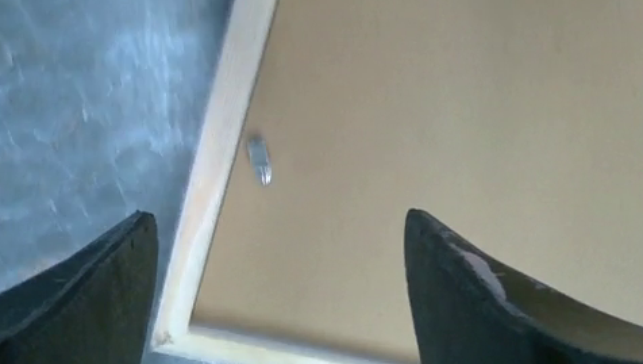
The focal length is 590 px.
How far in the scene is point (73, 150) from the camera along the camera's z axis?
251mm

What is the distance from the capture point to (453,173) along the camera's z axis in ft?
0.900

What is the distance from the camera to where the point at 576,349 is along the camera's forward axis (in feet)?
0.224

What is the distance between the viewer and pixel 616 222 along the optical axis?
29.5 centimetres

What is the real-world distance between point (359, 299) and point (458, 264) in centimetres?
19.7

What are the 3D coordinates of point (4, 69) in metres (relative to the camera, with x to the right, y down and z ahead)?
(-0.132, -0.047, 0.232)

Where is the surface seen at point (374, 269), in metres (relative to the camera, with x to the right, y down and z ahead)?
(0.026, 0.043, 0.293)

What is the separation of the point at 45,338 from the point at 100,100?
0.597 feet

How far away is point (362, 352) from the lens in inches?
12.35

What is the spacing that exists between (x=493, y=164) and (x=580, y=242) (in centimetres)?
6.6

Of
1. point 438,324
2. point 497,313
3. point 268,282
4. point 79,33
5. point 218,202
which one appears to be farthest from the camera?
point 268,282

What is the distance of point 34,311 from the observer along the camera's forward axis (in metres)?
0.084

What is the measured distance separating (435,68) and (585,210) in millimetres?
107

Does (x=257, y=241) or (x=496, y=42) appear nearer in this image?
(x=496, y=42)

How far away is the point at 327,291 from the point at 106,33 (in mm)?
160

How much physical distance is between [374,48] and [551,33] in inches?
2.98

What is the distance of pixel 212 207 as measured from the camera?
0.881ft

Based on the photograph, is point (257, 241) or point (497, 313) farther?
point (257, 241)

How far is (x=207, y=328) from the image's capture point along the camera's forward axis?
0.297m

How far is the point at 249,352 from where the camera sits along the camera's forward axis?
0.298 metres

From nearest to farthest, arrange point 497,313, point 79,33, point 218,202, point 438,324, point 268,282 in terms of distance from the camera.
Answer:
point 497,313 < point 438,324 < point 79,33 < point 218,202 < point 268,282

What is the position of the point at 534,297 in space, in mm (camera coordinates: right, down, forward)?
(33, 18, 93)

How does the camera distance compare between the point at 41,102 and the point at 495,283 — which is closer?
the point at 495,283
